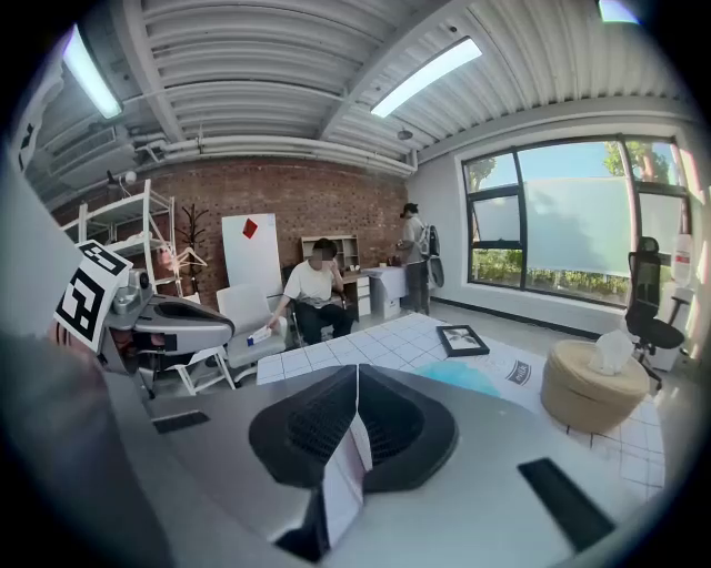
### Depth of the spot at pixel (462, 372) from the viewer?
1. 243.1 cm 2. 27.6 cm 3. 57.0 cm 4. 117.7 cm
2

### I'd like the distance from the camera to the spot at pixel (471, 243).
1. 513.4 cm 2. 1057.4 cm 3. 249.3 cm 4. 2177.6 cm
3

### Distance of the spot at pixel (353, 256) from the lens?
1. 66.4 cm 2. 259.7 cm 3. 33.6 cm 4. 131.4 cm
2

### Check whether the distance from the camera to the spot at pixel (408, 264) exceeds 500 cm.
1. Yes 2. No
2

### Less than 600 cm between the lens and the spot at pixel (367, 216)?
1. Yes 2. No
1

